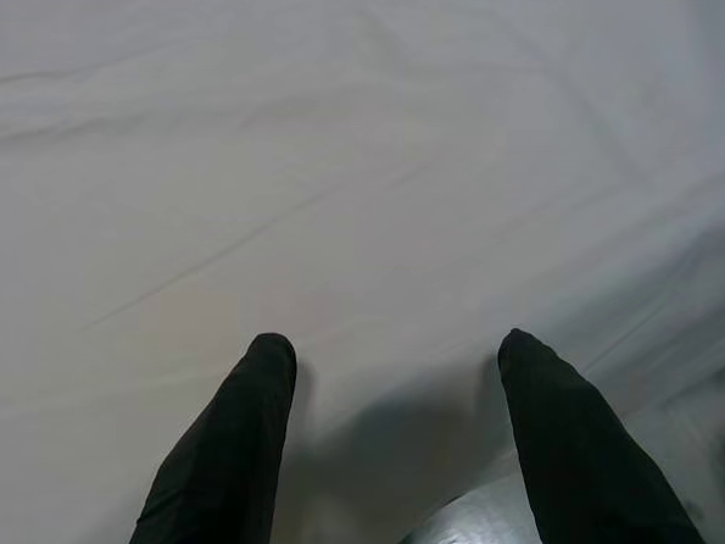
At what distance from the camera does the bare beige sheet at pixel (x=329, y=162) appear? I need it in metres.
0.180 m
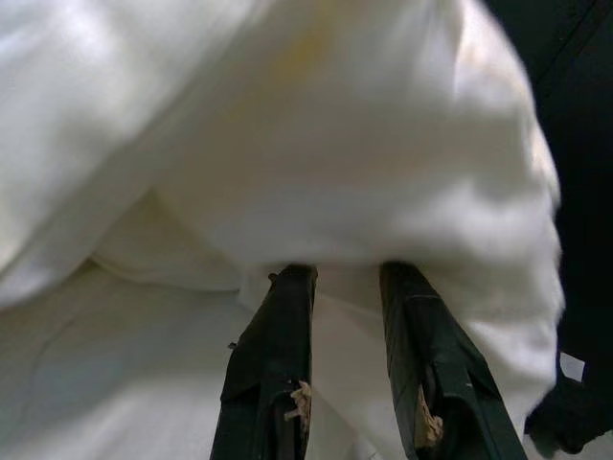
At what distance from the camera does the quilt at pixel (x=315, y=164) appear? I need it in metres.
0.074 m
